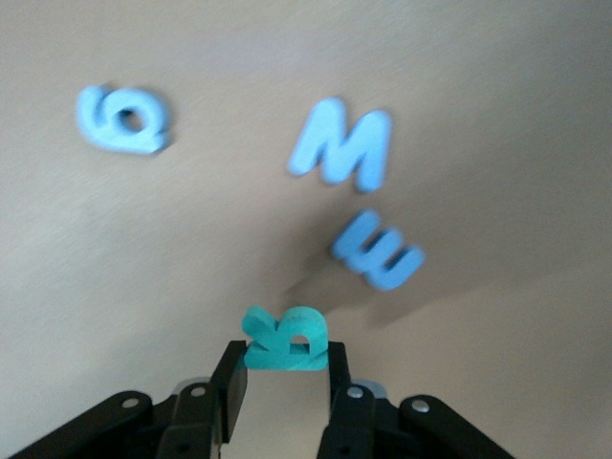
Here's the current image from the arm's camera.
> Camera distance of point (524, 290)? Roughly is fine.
around 18 cm
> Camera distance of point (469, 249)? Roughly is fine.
around 17 cm
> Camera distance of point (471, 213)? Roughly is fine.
around 17 cm
